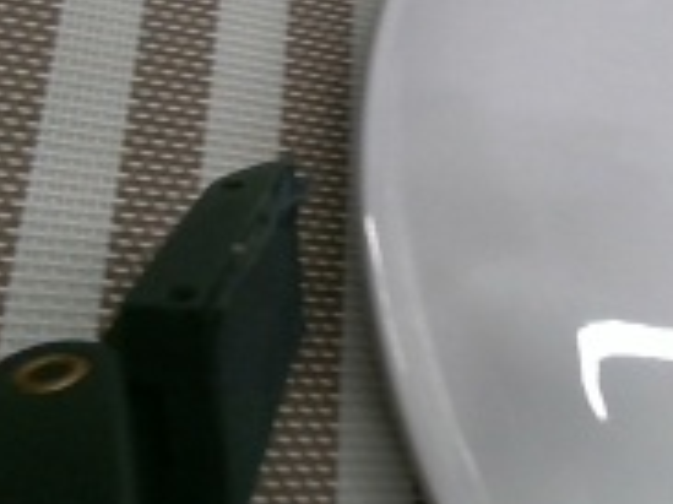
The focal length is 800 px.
Q: How far away from the viewer does the spot at pixel (148, 229) sit? No need to be exact. Reply in plain English.
A: It's roughly 118 millimeters from the lens.
Q: How far away from the viewer does the spot at pixel (200, 218) sit? No need to be exact. Reply in plain English.
A: It's roughly 83 millimeters from the lens.
Q: How far away from the viewer does the spot at pixel (318, 45) sit? No need to be exact. Reply in plain English.
A: It's roughly 132 millimeters from the lens.
Q: How far away from the viewer does the spot at pixel (156, 435) sit? No need to be exact. Reply in plain English.
A: It's roughly 73 millimeters from the lens.
